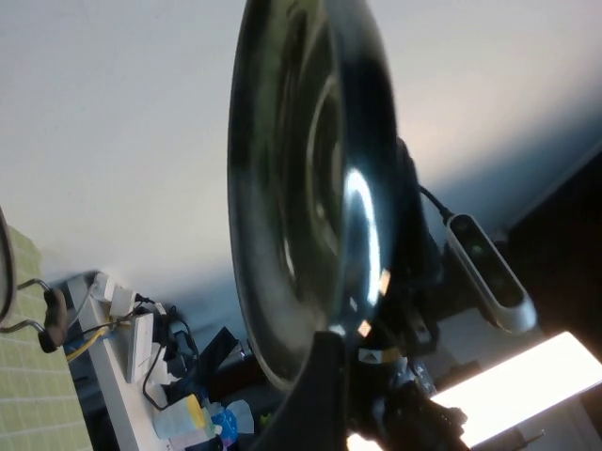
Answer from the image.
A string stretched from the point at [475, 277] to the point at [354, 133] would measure 24.4 centimeters.
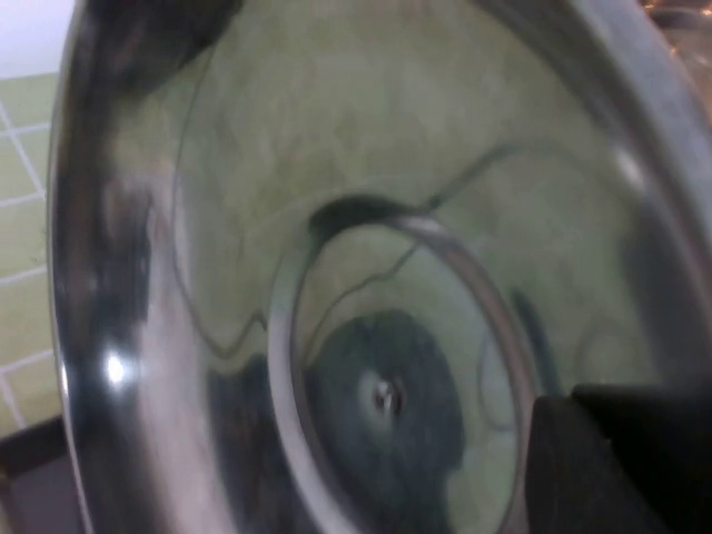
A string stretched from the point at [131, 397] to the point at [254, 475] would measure 5.4 centimeters.
